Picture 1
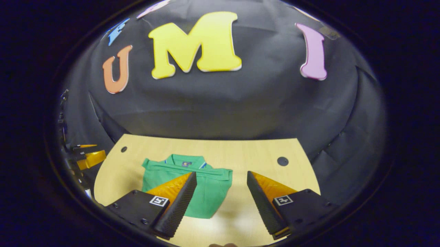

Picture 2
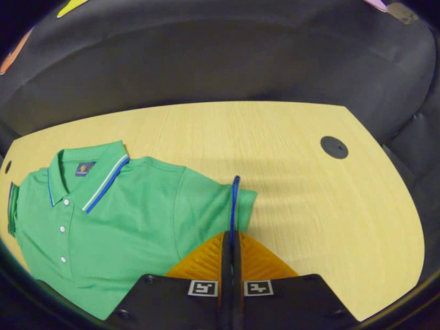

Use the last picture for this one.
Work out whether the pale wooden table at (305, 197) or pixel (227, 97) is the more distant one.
pixel (227, 97)
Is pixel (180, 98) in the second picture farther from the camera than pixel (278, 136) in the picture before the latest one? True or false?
False
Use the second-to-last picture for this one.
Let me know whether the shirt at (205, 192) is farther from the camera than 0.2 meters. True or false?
True
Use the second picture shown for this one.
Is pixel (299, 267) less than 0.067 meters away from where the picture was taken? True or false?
False
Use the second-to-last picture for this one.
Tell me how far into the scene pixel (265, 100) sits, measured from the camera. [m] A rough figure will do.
0.38
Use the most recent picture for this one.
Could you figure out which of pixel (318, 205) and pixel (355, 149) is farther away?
pixel (355, 149)
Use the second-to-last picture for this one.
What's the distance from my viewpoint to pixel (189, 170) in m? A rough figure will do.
0.38
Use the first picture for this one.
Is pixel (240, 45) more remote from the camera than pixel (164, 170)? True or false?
False
